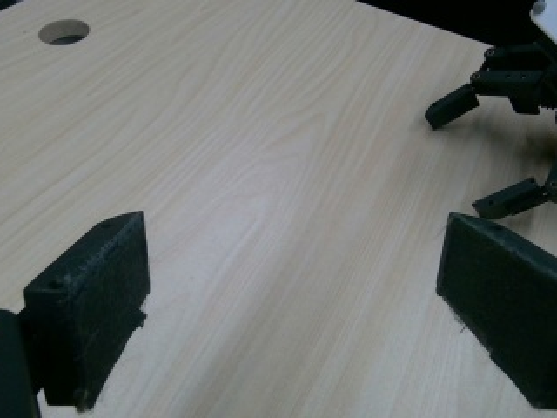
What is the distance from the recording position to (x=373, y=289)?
0.797ft

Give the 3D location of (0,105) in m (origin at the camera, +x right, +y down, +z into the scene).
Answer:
(-0.235, -0.088, 0.307)

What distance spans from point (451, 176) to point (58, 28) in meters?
0.41

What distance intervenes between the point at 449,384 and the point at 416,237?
0.10 meters

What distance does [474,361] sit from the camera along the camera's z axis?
223mm

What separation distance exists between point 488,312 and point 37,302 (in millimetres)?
87

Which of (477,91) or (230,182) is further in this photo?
(477,91)

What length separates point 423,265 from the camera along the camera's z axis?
25.7 centimetres

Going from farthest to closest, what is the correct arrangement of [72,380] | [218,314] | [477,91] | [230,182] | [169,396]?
[477,91] > [230,182] > [218,314] > [169,396] > [72,380]

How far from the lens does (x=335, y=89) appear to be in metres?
0.36

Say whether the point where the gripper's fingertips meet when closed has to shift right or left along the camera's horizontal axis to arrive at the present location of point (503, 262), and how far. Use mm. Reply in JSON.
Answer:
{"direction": "right", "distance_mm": 41}

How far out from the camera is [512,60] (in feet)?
0.96

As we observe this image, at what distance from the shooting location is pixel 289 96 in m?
0.35

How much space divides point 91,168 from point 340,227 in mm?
189

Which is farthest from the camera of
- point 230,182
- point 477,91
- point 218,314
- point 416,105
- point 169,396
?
point 416,105

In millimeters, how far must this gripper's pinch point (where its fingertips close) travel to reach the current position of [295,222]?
154

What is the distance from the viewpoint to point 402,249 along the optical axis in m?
0.26

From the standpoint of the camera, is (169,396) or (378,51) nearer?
(169,396)

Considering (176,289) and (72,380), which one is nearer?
(72,380)

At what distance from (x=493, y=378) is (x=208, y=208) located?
20.3 centimetres

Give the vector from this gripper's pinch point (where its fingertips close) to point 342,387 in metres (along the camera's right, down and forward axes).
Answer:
(0.030, 0.090, 0.093)

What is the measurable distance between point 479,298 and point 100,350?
79 millimetres

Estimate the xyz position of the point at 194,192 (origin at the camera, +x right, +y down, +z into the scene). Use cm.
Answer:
(-6.2, -1.2, 27.3)

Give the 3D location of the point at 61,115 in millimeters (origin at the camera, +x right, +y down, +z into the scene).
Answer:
(-182, -78, 307)

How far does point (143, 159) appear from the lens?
287mm

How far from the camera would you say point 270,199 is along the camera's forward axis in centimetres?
27.7

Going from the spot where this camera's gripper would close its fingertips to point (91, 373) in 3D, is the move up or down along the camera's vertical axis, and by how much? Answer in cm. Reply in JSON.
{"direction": "down", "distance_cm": 2.3}
